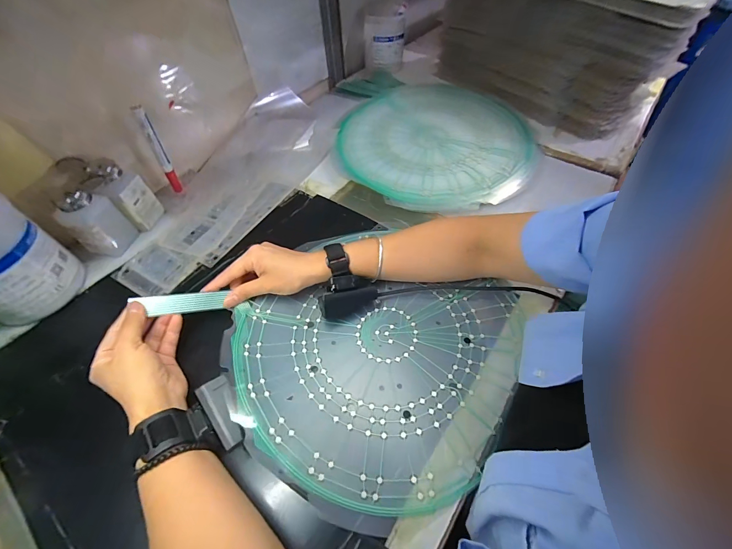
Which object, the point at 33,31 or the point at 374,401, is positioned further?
the point at 33,31

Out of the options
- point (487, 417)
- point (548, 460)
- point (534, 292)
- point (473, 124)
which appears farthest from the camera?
point (473, 124)

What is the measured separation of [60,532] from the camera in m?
0.28

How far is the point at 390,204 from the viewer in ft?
1.69

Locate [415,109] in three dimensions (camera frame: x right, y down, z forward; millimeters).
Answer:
(105, -348, 663)

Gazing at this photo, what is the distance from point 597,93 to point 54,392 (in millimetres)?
895

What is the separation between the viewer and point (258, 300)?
1.330ft

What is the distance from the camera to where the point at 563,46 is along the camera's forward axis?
554 mm

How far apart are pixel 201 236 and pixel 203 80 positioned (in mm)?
290

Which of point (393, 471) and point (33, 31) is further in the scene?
point (33, 31)

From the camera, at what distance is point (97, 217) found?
440 millimetres

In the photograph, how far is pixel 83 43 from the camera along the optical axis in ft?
1.49

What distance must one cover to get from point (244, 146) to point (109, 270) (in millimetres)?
323

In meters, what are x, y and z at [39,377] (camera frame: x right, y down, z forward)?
(-0.380, 0.120, 0.366)

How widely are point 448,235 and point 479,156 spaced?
252mm

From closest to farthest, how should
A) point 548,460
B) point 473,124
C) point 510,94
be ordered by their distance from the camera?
point 548,460
point 473,124
point 510,94

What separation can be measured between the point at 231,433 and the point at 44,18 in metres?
0.60

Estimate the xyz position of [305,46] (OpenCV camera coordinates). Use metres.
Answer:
(-0.130, -0.490, 0.677)

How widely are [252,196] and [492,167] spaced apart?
0.42 meters

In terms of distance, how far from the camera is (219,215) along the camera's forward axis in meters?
0.53

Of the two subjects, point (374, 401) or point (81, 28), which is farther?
point (81, 28)

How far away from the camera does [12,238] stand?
0.37 meters

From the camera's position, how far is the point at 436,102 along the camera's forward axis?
670mm
